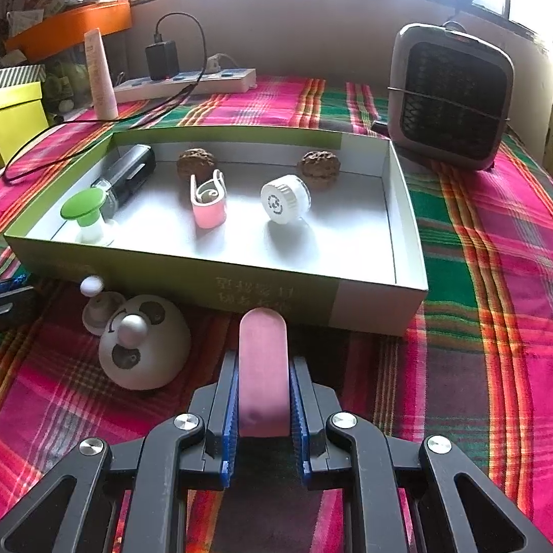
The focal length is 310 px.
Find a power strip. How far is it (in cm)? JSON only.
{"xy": [183, 79], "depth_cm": 40.7}
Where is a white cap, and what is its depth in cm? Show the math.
Location: (283, 199)
Endpoints: (264, 209), (308, 190)
Size in pixels = √((308 - 264)² + (209 - 190)²) = 48 px
True size ≈ 2.9 cm
Distance from the camera = focal length · true size / size in pixels = 310 · 2.9 / 48 = 18.7 cm
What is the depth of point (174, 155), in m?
0.25
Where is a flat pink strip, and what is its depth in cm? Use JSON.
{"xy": [263, 338], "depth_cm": 11.2}
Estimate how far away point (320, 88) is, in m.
0.41
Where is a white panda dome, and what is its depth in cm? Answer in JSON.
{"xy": [143, 344], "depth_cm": 12.2}
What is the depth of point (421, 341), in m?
0.14
